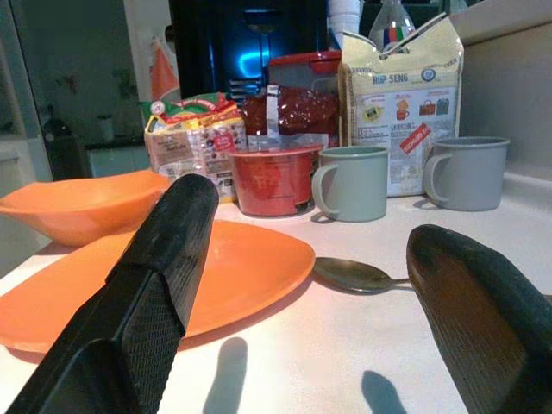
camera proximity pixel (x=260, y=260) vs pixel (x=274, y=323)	pixel (x=274, y=323)
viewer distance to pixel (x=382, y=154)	394 millimeters
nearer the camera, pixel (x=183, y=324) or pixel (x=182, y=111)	pixel (x=183, y=324)
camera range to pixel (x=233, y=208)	509 millimeters
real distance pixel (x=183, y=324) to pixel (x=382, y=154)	356 millimeters
